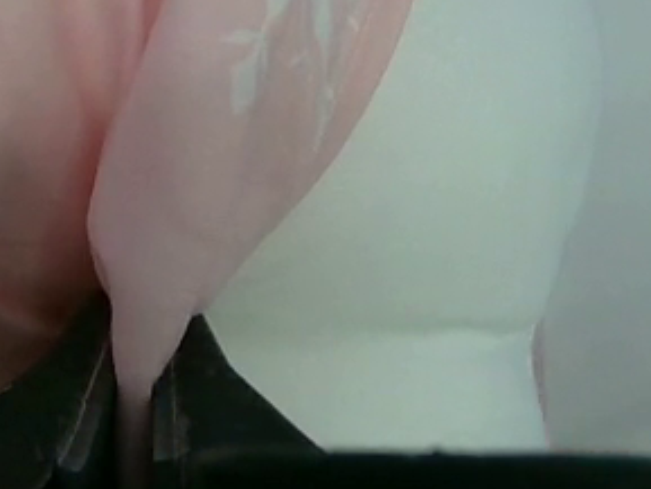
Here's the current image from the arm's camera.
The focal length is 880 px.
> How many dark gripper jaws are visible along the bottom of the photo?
Two dark gripper jaws are visible.
> what is distance of the spot at 460,174 to the camera
Approx. 0.195 metres.
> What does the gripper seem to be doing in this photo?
It seems to be pinching and holding a piece of soft pink material.
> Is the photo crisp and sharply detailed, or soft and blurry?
Soft and somewhat blurry.
> Range to pixel 580,433?
Approx. 0.400 metres.
